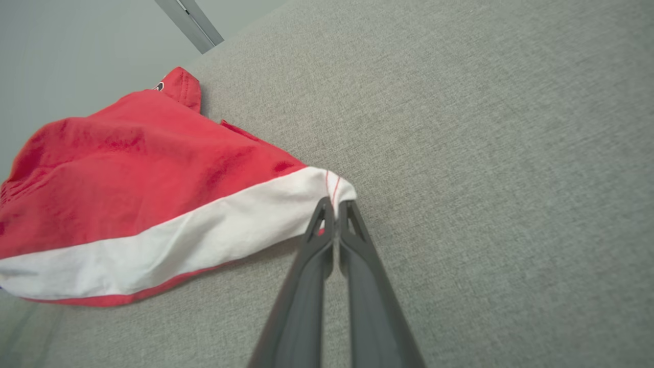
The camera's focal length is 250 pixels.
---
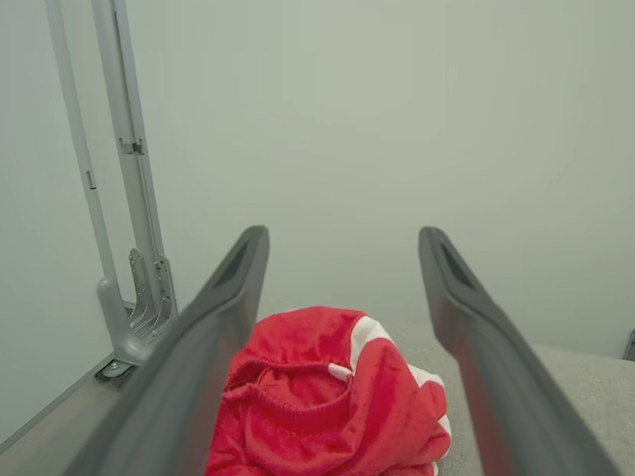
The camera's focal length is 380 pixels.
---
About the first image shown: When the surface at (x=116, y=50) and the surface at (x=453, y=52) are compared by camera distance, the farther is the surface at (x=116, y=50).
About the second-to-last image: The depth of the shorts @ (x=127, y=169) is 163 mm.
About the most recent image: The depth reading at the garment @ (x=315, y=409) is 238 mm.
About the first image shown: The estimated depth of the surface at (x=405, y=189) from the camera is 132 mm.
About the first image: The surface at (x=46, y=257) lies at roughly 162 mm from the camera.
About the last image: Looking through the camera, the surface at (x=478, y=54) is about 550 mm away.
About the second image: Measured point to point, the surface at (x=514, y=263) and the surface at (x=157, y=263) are 760 mm apart.
